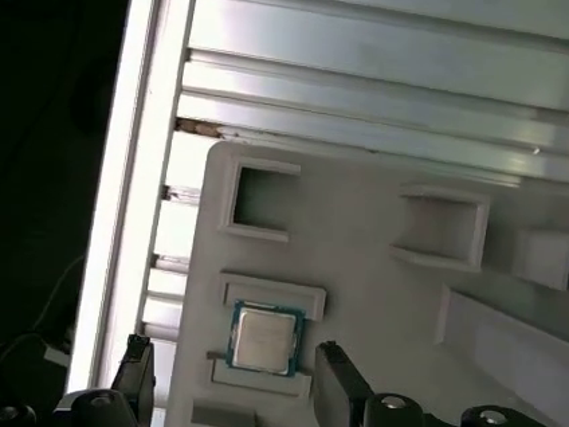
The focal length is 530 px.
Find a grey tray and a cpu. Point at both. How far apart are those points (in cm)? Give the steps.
Grey tray: at (363, 290), depth ≈ 29.5 cm
Cpu: at (265, 339), depth ≈ 28.4 cm
Difference in the image plane ≈ 6.0 cm
Depth difference = 29.5 - 28.4 = 1.1 cm
Distance = √(difference in the image plane² + depth difference²) = √(6.0² + 1.1²) = 6.1 cm
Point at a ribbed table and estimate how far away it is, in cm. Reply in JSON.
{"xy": [389, 36], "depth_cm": 30.0}
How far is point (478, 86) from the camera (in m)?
0.298
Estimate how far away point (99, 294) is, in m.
0.307
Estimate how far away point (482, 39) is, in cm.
29.8
